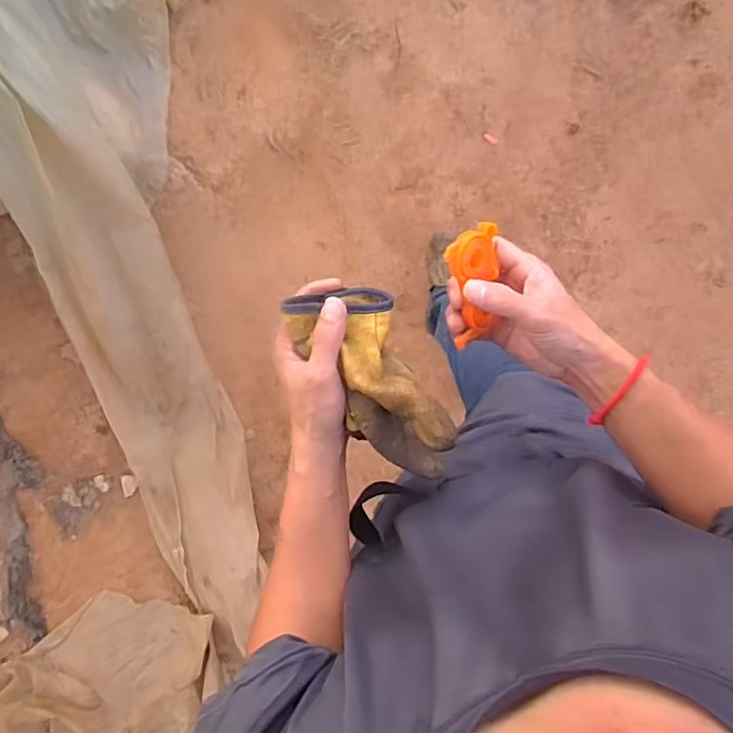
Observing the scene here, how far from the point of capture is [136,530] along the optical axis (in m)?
1.456

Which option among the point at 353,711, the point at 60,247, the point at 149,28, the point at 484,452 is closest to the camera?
the point at 353,711

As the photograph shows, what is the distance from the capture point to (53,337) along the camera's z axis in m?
1.432

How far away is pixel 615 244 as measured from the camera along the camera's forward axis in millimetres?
1386

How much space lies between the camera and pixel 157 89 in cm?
137.9

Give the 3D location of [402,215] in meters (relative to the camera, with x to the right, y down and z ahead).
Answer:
(0.090, -0.379, 1.441)

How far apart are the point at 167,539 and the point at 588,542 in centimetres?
132.9

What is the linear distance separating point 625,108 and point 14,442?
1.703m

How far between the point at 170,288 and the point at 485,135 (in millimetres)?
844

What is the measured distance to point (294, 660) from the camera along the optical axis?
411 mm

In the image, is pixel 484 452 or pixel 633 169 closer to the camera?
pixel 484 452

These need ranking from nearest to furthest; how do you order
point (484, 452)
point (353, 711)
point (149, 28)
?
point (353, 711), point (484, 452), point (149, 28)

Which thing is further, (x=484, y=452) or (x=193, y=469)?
(x=193, y=469)

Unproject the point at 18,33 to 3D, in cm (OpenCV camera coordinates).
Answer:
(-65.0, -62.3, 107.4)

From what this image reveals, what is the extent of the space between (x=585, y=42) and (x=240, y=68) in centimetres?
84.2

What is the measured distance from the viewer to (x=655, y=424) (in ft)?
1.379

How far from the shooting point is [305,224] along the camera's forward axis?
142.1cm

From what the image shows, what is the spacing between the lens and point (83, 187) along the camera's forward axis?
3.995 feet

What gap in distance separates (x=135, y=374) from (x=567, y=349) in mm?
1192

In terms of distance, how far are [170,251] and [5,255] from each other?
1.281ft

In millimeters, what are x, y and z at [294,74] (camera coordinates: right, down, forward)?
(-181, -735, 1447)

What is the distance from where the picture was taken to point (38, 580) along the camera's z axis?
4.796 ft

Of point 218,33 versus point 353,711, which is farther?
point 218,33
